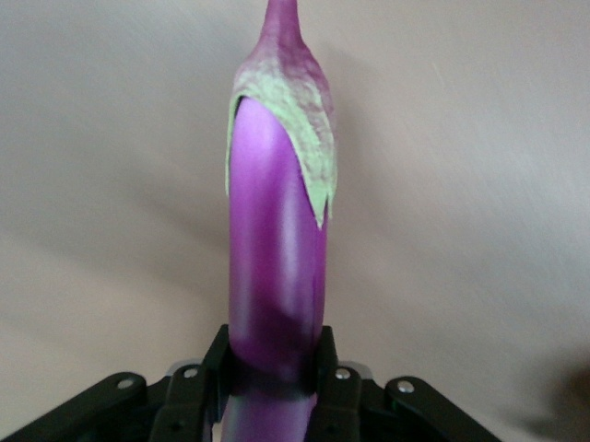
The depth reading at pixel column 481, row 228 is 7.0 in.
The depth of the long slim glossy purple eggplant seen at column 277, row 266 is 4.4 in.
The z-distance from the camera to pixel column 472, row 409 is 8.2 in.
